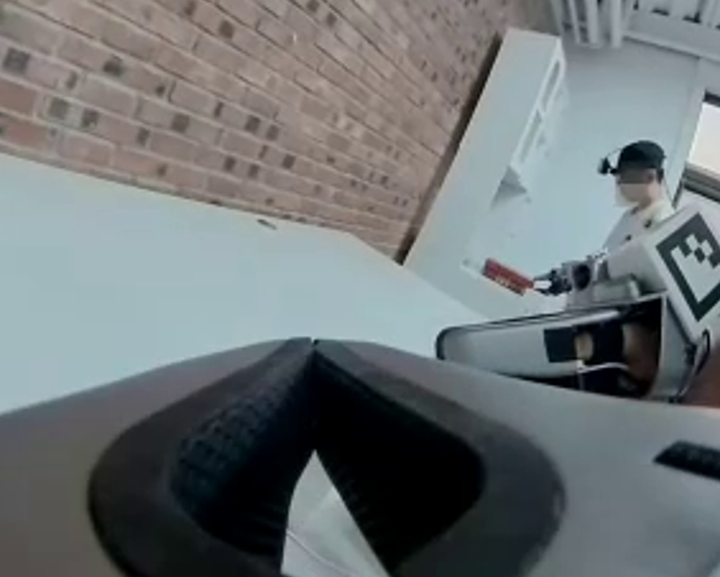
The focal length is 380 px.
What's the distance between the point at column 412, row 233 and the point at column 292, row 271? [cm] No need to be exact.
126 cm.
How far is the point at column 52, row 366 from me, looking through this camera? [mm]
291 mm.
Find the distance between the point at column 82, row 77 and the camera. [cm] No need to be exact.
53 cm.
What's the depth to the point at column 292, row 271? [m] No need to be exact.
0.83 m.
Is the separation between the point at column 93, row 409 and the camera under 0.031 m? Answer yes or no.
No.
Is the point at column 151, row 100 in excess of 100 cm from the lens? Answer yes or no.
No.
